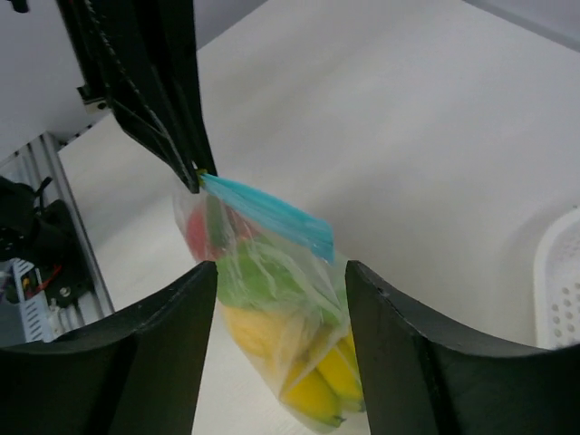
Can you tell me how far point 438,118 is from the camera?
1.560 ft

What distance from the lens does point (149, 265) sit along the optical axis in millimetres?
504

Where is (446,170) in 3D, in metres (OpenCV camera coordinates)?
(0.194, -0.062, 0.439)

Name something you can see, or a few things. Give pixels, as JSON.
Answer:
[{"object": "bag", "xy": [290, 336]}]

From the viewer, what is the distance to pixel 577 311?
33.4 centimetres

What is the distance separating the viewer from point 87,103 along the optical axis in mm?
236

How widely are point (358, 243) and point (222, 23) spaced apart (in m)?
0.580

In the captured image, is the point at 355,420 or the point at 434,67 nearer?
the point at 355,420

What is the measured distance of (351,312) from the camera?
0.451ft

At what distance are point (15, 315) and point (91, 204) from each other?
0.199 m

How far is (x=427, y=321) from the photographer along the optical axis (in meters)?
0.086

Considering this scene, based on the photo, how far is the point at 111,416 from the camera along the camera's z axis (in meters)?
0.062

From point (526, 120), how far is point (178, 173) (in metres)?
0.431

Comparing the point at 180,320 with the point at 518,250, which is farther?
the point at 518,250

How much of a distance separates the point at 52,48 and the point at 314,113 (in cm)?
49.7

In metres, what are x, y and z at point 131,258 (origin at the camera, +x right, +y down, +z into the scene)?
(-0.232, 0.056, 0.518)

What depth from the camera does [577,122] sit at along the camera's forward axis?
41.8 cm

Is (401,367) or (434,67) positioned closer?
(401,367)
